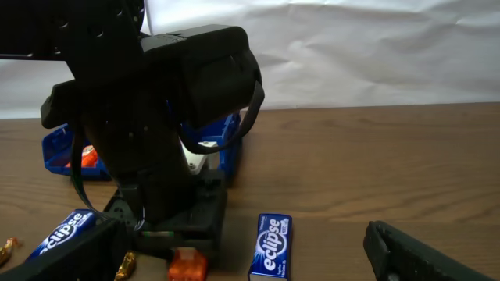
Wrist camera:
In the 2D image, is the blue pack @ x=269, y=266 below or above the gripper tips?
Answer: Below.
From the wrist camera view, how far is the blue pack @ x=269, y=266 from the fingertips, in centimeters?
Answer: 16.9cm.
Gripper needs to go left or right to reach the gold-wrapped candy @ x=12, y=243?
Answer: Left.
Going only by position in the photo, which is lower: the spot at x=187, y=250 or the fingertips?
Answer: The spot at x=187, y=250.
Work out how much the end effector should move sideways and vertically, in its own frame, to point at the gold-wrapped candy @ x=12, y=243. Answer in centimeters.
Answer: Left: 29.6cm, down: 18.7cm.
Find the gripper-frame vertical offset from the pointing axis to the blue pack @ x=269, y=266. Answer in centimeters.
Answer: Down: 14.5cm.
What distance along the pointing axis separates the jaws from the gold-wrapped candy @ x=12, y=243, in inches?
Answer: 5.6in.
